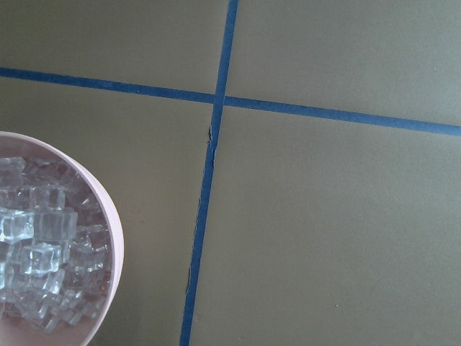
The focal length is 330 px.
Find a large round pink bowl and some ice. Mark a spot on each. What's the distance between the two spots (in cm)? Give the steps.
Large round pink bowl: pixel (16, 333), depth ≈ 31.8 cm
Ice: pixel (40, 257), depth ≈ 29.4 cm
Offset in the image plane ≈ 8.8 cm
Depth offset = 31.8 − 29.4 = 2.4 cm
Total distance = √(offset in the image plane² + depth offset²) = √(8.8² + 2.4²) = 9.1 cm
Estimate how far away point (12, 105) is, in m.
0.364
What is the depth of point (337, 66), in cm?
35.3
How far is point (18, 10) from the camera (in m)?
0.366
